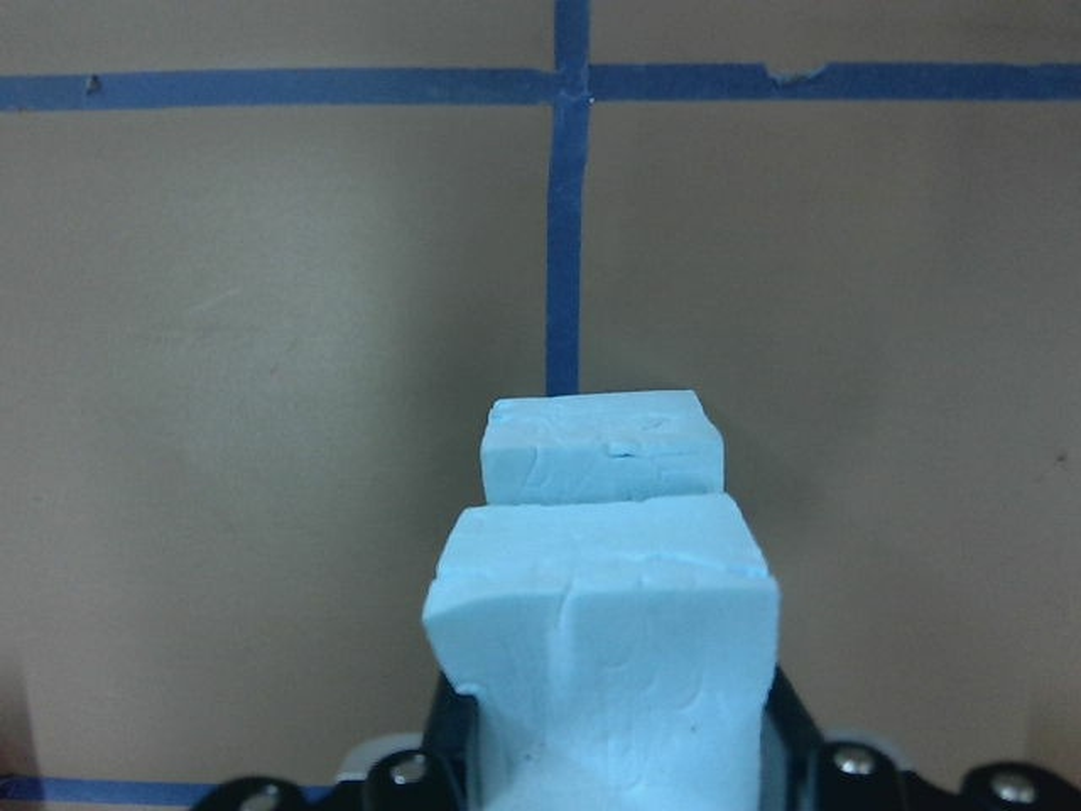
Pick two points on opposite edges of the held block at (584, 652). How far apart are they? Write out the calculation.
Real size ≈ 5.6 cm
Edges: (436, 652), (774, 652)
Size in pixels = 774 − 436 = 338 px
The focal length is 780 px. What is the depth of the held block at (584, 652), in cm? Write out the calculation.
Depth = focal length × real size ÷ size in pixels = 780 × 5.6 ÷ 338 = 12.9 cm
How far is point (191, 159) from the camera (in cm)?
23.1
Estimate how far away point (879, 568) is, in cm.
25.0
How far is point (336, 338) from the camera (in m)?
0.241
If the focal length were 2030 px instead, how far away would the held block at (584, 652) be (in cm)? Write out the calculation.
Depth = focal length × real size ÷ size in pixels = 2030 × 5.6 ÷ 338 = 33.6 cm
